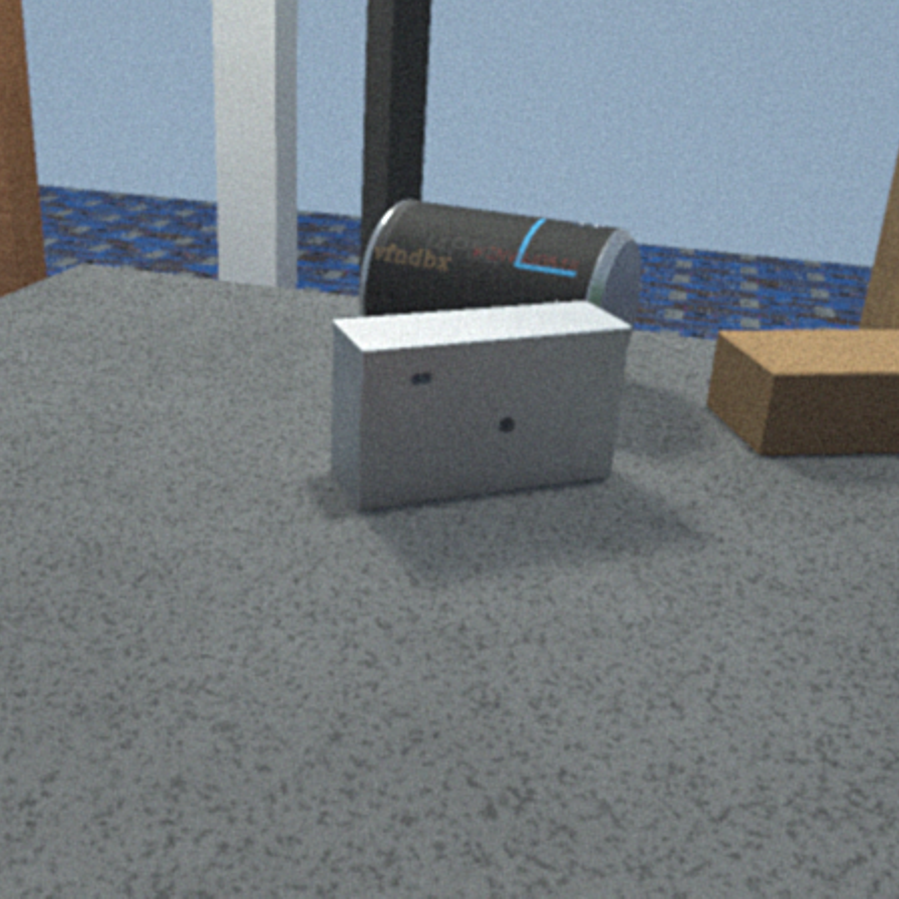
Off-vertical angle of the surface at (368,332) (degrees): 90
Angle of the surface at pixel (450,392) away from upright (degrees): 0
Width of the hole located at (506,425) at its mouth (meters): 0.006
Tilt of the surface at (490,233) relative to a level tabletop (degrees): 29
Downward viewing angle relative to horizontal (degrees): 24
